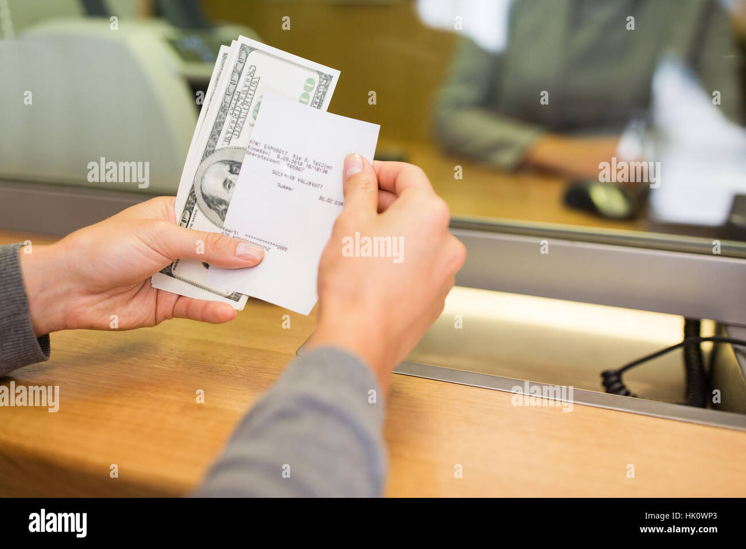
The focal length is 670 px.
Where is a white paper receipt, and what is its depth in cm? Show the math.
Position in the image: (290, 198)
Opposite edges: (261, 298), (315, 108)
Size in pixels = sqrt((315 - 261)^2 + (298 - 108)^2) = 198 px
Actual size: about 13.2 cm
Distance = focal length * actual size / size in pixels = 670 * 13.2 / 198 = 44.7 cm
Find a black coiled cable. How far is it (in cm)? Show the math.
Position in the image: (694, 367)
Opposite edges: (691, 318), (698, 407)
Size in pixels = sqrt((698 - 691)^2 + (407 - 318)^2) = 89 px
Actual size: about 6.8 cm
Distance = focal length * actual size / size in pixels = 670 * 6.8 / 89 = 51.2 cm
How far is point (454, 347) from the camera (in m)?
0.604
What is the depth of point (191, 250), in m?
0.446
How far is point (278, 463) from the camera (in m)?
0.290
